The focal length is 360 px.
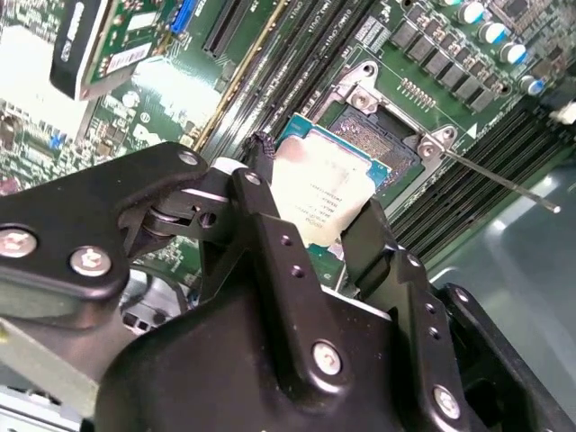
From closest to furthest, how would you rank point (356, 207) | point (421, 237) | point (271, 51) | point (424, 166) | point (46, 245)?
1. point (46, 245)
2. point (356, 207)
3. point (271, 51)
4. point (424, 166)
5. point (421, 237)

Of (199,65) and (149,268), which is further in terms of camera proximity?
(149,268)

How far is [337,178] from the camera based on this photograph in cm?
14.1

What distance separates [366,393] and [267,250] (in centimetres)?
3.4

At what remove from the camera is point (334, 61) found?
0.568 ft

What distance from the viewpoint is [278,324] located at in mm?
65

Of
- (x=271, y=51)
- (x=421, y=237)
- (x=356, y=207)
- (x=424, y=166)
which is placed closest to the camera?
(x=356, y=207)

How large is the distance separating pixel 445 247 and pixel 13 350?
0.744 ft

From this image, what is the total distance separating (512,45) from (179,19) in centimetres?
15.2

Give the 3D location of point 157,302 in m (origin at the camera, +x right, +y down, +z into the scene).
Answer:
(-0.107, 0.075, 0.295)

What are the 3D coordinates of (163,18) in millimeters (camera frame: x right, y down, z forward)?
(-50, -79, 143)

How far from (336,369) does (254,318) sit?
0.019 m

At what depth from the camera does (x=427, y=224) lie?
22.1 cm

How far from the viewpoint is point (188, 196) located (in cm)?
9.8

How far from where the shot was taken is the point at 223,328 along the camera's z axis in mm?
64

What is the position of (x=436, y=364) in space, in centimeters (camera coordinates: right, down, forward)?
(3.1, 3.2, 7.4)

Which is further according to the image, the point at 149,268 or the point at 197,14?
the point at 149,268

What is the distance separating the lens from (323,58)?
17.1 cm

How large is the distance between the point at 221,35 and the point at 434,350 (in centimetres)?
15.2

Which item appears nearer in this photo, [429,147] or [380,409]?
[380,409]

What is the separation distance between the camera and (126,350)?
0.189 feet

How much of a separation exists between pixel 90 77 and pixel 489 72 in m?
0.176

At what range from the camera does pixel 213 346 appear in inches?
2.37
